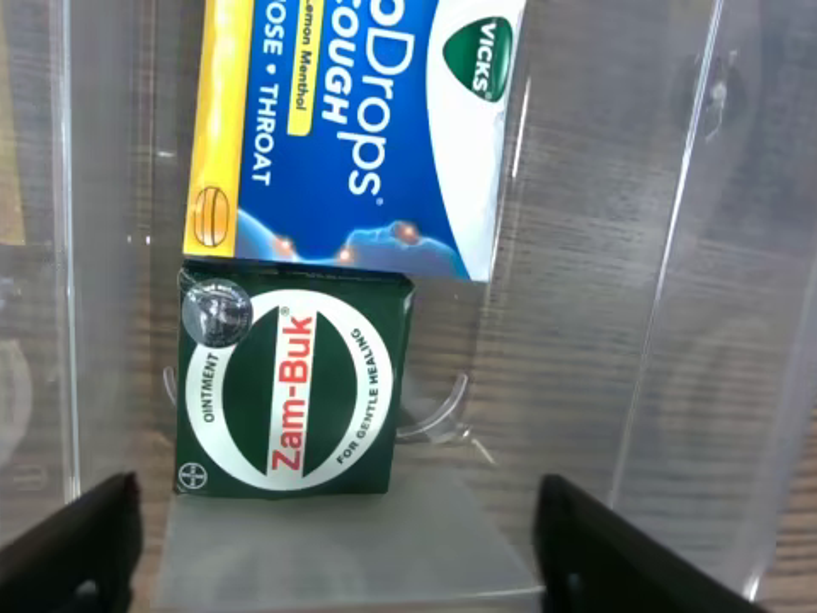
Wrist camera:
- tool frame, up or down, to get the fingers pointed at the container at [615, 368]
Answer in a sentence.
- In the gripper's frame, the vertical direction toward the container at [615, 368] is down.
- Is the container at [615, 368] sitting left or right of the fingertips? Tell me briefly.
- Should be right.
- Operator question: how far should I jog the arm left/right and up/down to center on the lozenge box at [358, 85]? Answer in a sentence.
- Shift 0 cm to the right and 6 cm up.
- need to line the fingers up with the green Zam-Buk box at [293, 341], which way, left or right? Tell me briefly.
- Going by the photo, left.
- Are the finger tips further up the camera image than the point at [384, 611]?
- Yes.
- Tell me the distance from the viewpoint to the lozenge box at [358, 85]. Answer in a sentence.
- I'd say 13 cm.
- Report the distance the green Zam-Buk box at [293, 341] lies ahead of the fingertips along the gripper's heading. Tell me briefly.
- Roughly 5 cm.
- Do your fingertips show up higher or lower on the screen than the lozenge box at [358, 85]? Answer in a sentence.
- In the camera image, the fingertips appear lower than the lozenge box at [358, 85].
